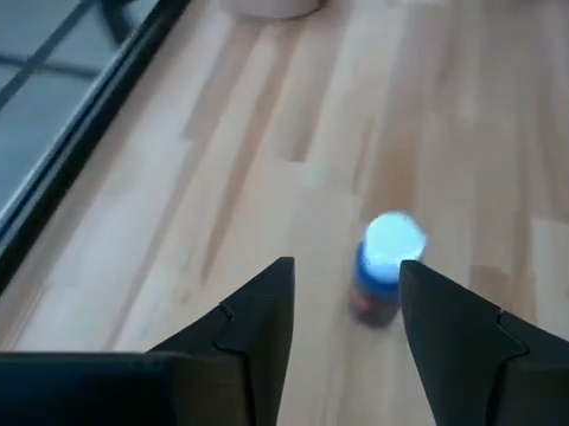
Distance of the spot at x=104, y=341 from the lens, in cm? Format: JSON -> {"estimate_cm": 26.0}
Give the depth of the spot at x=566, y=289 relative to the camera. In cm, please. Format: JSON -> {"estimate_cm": 24.3}
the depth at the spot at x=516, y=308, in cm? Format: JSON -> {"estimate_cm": 24.1}
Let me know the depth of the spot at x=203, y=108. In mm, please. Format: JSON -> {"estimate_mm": 361}
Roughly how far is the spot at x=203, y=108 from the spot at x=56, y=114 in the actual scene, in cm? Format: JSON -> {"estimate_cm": 159.4}
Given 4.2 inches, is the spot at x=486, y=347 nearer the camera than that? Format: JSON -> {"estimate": true}
